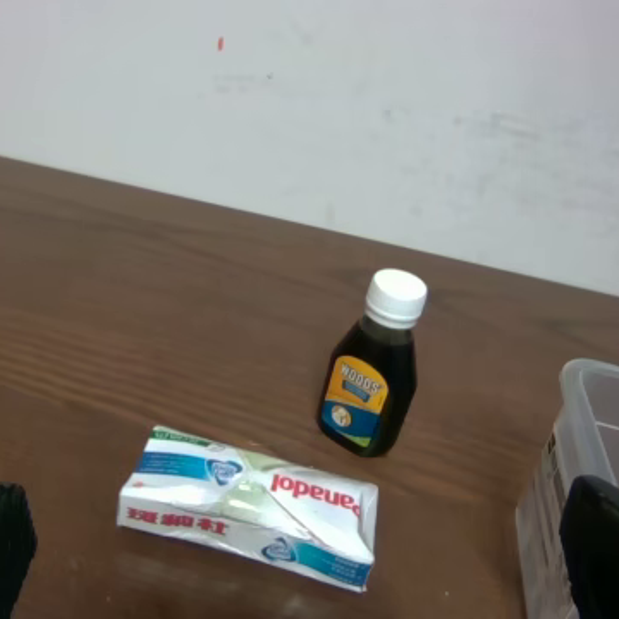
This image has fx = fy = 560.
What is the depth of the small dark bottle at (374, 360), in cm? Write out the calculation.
Actual span: about 4.6 cm
Edge pixels: (336, 348), (414, 374)
Apparent span = sqrt((414 - 336)^2 + (374 - 348)^2) = 82 px
Distance = focal length * actual span / apparent span = 560 * 4.6 / 82 = 31.4 cm
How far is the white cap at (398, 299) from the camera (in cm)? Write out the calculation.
Actual span: about 2.9 cm
Edge pixels: (368, 291), (422, 306)
Apparent span = sqrt((422 - 368)^2 + (306 - 291)^2) = 56 px
Distance = focal length * actual span / apparent span = 560 * 2.9 / 56 = 29.0 cm
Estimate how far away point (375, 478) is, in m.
0.328
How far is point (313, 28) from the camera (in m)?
0.524
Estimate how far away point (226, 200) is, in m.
0.631
